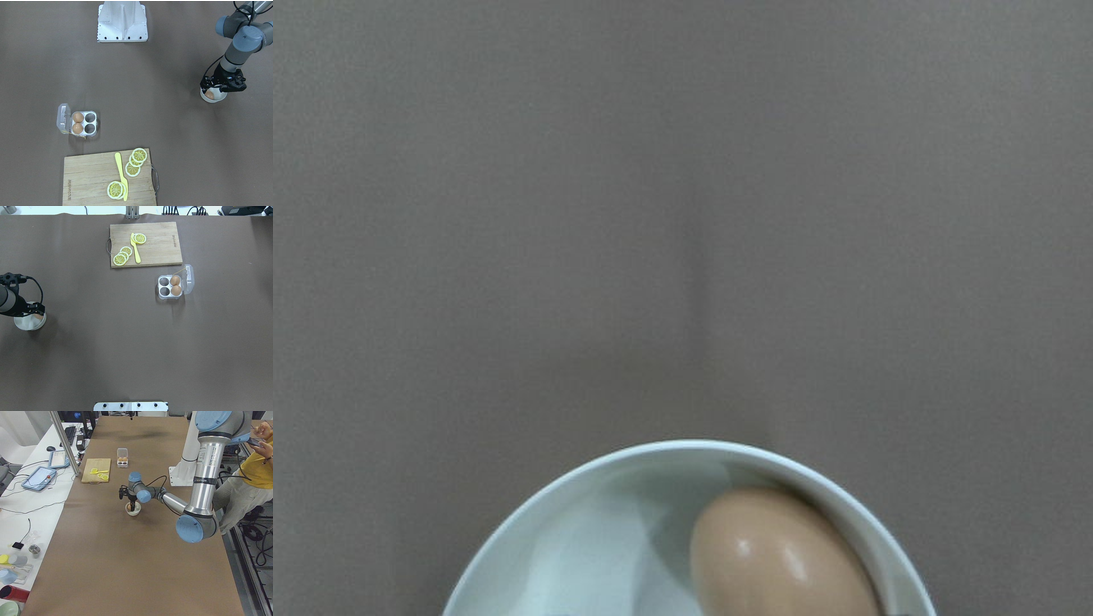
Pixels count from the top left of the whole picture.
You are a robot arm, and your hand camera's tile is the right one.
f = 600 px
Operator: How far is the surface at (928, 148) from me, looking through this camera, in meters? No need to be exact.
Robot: 0.19 meters
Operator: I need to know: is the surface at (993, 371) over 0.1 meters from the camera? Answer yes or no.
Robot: Yes
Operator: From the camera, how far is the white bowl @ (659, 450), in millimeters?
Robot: 161 millimeters
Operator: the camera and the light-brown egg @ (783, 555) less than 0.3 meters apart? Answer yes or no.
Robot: Yes
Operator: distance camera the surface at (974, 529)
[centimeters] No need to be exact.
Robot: 18 centimeters
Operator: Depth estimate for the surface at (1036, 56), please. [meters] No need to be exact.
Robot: 0.20 meters
